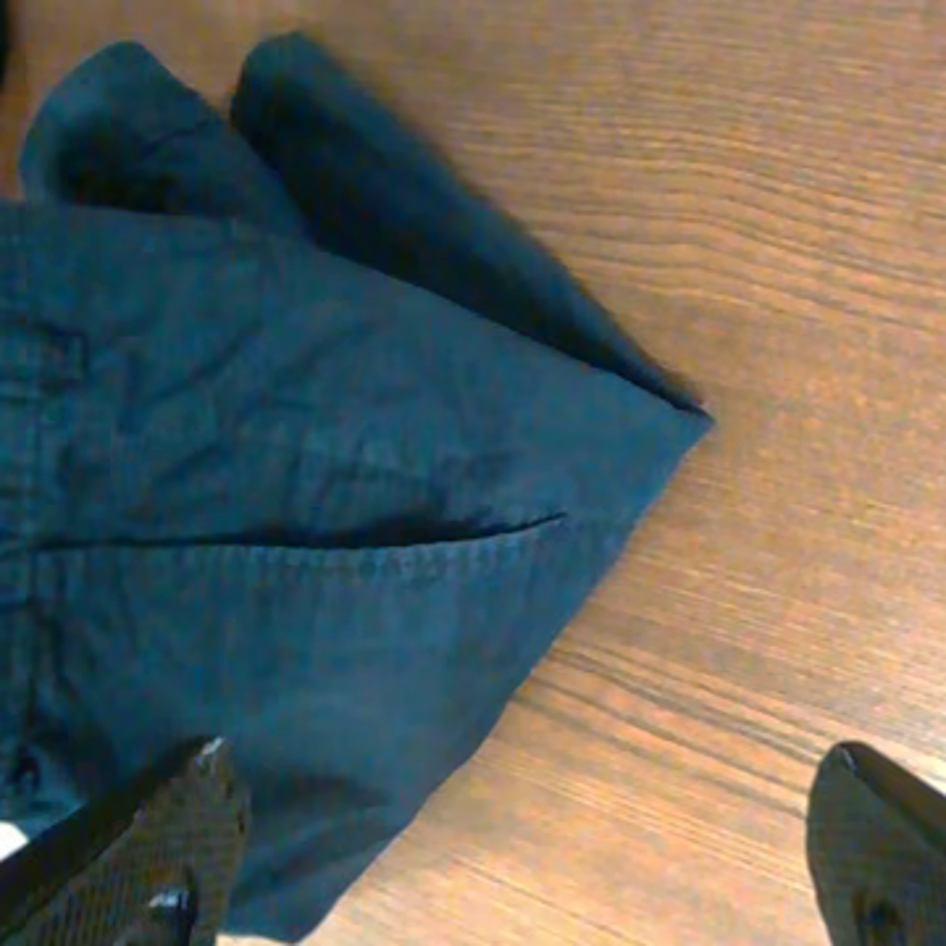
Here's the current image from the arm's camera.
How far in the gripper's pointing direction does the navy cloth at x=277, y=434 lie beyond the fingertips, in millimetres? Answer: roughly 181 mm
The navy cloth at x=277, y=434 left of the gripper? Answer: yes
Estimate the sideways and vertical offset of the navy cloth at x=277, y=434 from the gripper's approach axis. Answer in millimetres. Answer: 80 mm left; 32 mm down
